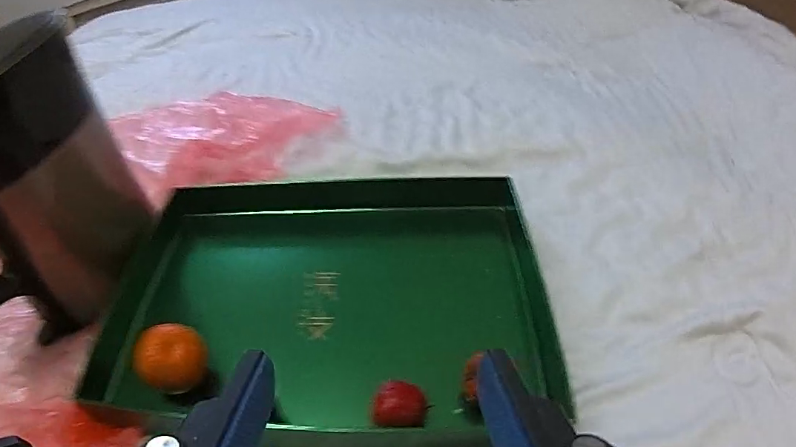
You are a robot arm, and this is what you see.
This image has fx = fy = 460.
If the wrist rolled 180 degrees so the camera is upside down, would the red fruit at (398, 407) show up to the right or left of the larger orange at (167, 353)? left
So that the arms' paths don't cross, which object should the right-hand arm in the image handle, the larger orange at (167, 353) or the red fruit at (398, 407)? the red fruit
